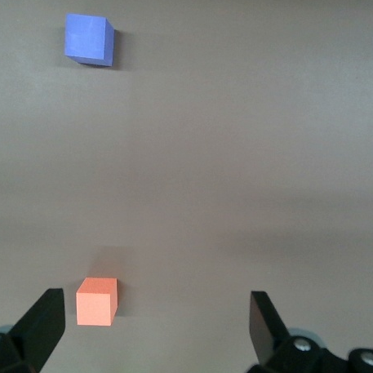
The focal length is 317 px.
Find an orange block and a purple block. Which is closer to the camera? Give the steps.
Orange block: at (97, 301), depth ≈ 55.4 cm
Purple block: at (90, 39), depth ≈ 47.2 cm
Depths: 47.2 < 55.4
Closer: purple block
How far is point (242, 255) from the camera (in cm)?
59.9
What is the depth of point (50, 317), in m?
0.13
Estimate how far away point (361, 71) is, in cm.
53.7
